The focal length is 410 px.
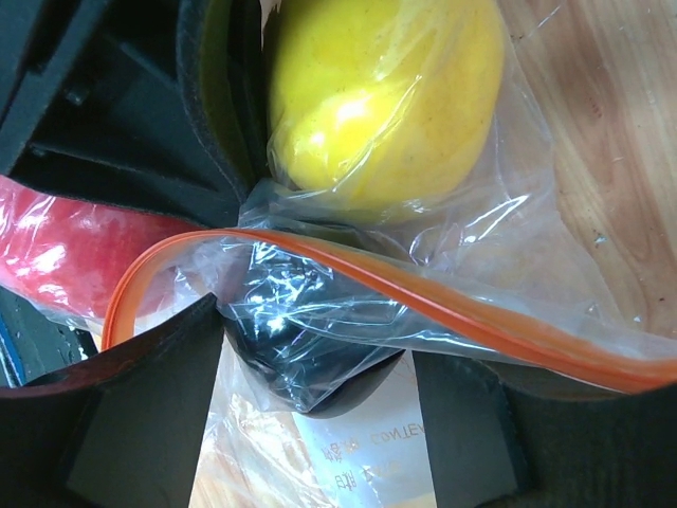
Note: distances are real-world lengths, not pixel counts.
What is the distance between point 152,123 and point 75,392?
64mm

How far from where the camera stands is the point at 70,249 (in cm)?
13.7

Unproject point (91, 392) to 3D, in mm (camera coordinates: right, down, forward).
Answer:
(-39, 23, 66)

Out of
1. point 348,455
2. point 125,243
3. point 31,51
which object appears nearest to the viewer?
point 31,51

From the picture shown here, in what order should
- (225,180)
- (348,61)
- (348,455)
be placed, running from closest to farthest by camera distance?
(348,61), (225,180), (348,455)

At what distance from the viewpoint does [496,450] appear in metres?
0.069

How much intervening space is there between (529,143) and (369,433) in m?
0.131

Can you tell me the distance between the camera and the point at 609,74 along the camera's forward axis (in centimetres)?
12.9

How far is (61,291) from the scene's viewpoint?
0.456ft

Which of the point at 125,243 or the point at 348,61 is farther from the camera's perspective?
the point at 125,243

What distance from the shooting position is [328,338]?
117 millimetres

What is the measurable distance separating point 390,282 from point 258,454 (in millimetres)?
159

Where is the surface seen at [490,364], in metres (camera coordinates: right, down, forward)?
(0.032, 0.024, 0.086)

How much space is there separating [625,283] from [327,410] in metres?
0.109

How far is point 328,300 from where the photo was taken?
108 mm

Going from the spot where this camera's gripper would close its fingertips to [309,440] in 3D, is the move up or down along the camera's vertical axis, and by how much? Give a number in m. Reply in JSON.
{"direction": "down", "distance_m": 0.066}

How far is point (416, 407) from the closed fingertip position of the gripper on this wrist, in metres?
0.063

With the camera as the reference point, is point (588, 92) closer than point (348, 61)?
No

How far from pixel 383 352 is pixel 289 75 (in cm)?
7.9

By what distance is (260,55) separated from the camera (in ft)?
0.340

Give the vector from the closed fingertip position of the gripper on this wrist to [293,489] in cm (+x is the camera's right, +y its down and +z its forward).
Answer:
(-1.4, 9.9, 5.4)

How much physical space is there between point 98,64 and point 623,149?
14.9 cm

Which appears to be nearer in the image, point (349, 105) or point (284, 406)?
point (349, 105)

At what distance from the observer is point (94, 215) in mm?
136

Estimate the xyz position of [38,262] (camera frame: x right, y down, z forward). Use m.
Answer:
(-0.100, 0.004, 0.137)

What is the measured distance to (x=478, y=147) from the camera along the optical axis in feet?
0.358

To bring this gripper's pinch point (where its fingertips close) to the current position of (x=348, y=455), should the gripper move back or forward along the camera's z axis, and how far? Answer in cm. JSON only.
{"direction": "forward", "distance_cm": 3.1}
